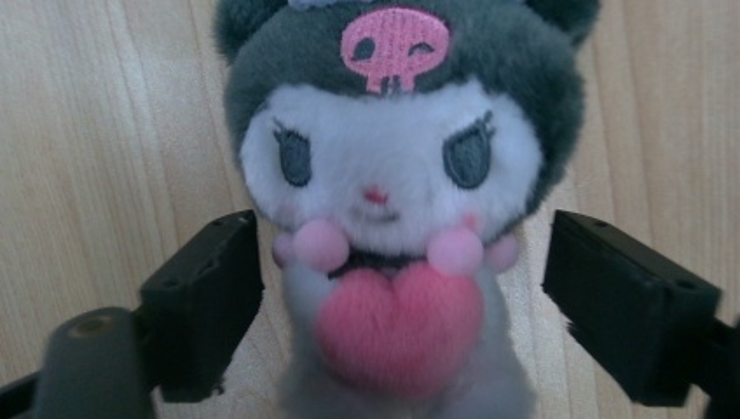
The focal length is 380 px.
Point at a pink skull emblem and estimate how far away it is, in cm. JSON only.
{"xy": [397, 37], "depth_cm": 6.2}
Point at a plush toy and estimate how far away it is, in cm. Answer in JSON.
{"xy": [404, 100], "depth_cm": 6.2}
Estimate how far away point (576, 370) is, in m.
0.12
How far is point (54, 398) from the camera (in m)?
0.05
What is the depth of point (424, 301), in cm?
6.1
